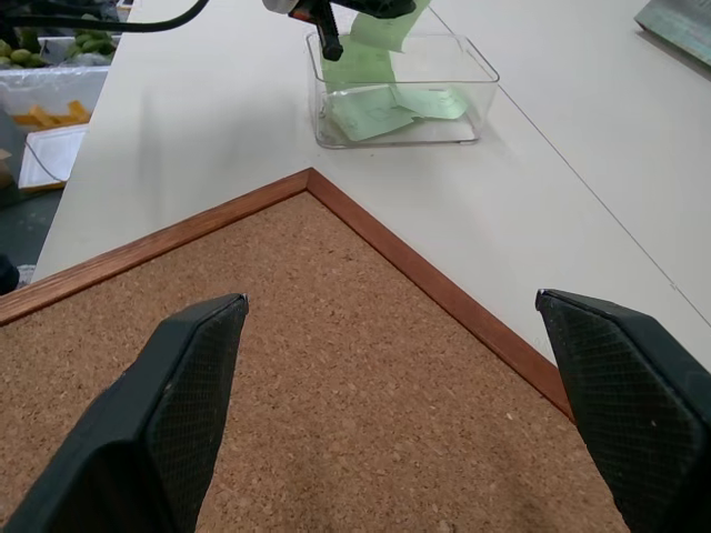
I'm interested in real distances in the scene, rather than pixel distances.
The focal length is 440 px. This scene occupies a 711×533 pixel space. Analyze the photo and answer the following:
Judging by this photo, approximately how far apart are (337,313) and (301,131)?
0.630 ft

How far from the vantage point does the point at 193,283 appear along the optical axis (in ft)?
0.766

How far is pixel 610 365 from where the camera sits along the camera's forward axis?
3.00 inches

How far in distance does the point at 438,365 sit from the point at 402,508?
6.7cm

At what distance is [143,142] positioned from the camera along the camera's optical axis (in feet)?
1.087

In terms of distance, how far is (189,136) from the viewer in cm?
34.1

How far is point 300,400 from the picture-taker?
0.637ft

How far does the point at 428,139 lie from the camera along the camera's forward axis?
369mm

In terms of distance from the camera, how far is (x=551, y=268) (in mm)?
279

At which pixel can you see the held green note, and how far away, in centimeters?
(378, 27), 33.8 centimeters

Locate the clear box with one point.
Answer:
(400,106)

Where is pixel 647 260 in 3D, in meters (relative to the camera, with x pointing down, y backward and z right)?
(-0.004, -0.292, 0.201)

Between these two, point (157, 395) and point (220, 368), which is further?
point (220, 368)

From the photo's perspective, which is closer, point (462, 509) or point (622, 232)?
point (462, 509)

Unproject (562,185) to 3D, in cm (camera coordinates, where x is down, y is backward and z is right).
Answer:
(-6.4, -34.4, 16.8)

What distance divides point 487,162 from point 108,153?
0.967ft

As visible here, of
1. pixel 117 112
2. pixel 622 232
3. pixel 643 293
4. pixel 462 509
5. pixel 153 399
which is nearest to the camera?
pixel 153 399

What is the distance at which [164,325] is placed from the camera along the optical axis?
77 mm

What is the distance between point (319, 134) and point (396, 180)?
0.074 metres
